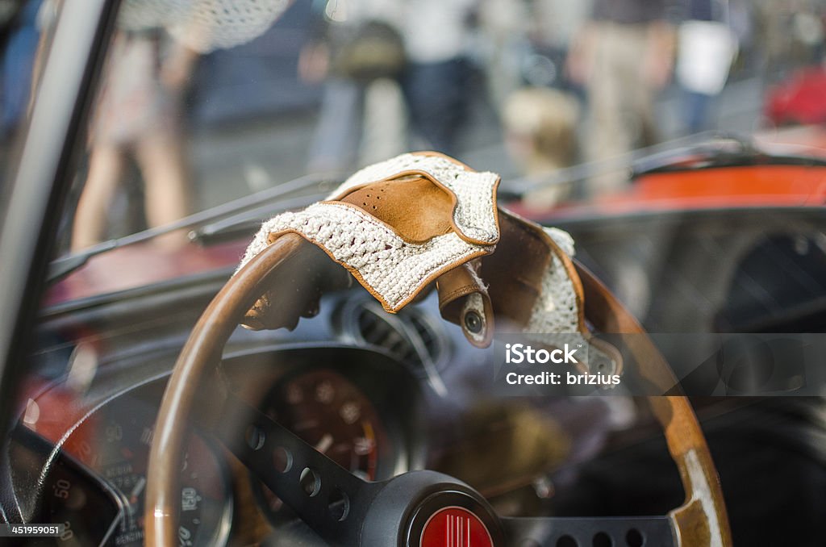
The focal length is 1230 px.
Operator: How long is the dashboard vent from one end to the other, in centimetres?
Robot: About 8 centimetres.
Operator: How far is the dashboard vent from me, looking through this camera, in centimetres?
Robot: About 97 centimetres.
